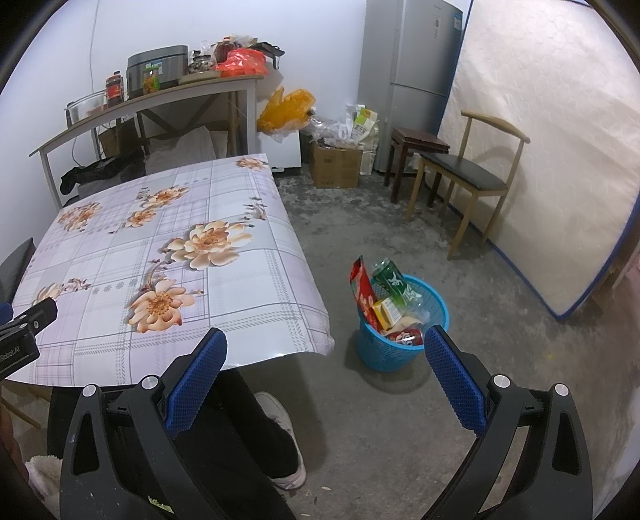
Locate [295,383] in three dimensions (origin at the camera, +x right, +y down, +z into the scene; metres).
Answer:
(-0.091, 0.337, 0.646)

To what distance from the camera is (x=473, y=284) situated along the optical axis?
3.388 feet

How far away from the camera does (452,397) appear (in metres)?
0.074

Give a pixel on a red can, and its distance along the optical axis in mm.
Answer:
(406, 335), 590 mm

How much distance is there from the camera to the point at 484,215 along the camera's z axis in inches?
51.21

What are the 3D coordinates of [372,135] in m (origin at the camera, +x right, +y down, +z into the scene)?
(0.331, -0.951, 1.608)

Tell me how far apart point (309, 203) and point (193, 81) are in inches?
37.53

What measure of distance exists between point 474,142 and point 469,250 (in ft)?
2.324

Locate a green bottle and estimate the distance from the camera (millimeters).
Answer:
(397, 285), 618 millimeters

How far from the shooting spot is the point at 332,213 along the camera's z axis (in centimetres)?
135.0

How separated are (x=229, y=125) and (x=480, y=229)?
5.728 ft

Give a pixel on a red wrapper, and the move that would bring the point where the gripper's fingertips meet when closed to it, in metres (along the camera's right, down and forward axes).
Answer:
[362,291], offset (0.082, 0.025, 0.447)

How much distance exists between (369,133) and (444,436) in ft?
5.897

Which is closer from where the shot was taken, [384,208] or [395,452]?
[395,452]

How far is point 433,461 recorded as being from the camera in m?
0.480

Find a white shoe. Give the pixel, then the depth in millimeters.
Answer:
(272, 407), 518 millimeters

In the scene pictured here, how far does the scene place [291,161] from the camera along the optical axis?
1.620 meters

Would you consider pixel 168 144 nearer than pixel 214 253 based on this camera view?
No

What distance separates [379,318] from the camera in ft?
1.969

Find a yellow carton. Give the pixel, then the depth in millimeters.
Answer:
[385, 312], 603 millimeters

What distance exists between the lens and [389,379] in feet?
2.221
